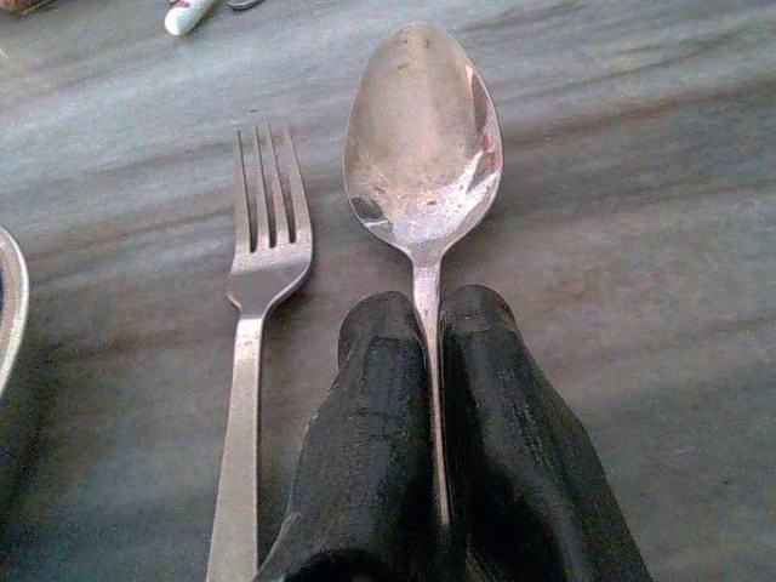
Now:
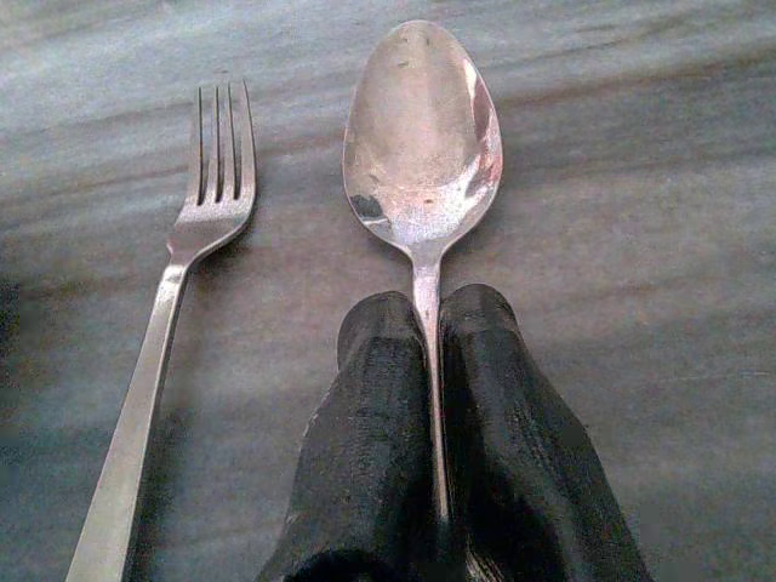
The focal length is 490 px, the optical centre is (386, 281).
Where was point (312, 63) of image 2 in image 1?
[346, 98]
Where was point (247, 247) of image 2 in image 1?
[306, 295]
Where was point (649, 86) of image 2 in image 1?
[709, 105]
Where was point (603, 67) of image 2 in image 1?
[655, 88]
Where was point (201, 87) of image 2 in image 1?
[238, 128]
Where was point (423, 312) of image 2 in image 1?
moved
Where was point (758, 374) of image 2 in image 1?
out of view
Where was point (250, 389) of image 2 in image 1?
hidden
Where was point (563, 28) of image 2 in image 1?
[604, 51]
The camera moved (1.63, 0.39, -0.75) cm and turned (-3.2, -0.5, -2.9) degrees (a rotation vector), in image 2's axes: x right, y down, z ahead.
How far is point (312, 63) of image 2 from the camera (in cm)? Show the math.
Match in image 1: (346, 98)
Lens distortion: small
Corrected for the turn = (346, 98) rotated by (3.2, 0.5, 2.9) degrees = (360, 65)
Parallax in x = 360 − 312 = 48 px
Pixels from centre = 360 − 386 = -26 px
Depth = (focal length × move right − pixels from centre × move ahead) / parallax = (490 × 1.63 − (-26) × (-0.75)) / 48 = (798.7 − 19.5) / 48 = 779.2 / 48 = 16.2 cm
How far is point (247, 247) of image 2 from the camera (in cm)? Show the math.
Match in image 1: (306, 295)
Lens distortion: small
Corrected for the turn = (306, 295) rotated by (3.2, 0.5, 2.9) degrees = (310, 264)
Parallax in x = 310 − 247 = 63 px
Pixels from centre = 310 − 386 = -76 px
Depth = (focal length × move right − pixels from centre × move ahead) / parallax = (490 × 1.63 − (-76) × (-0.75)) / 63 = (798.7 − 57) / 63 = 741.7 / 63 = 11.8 cm
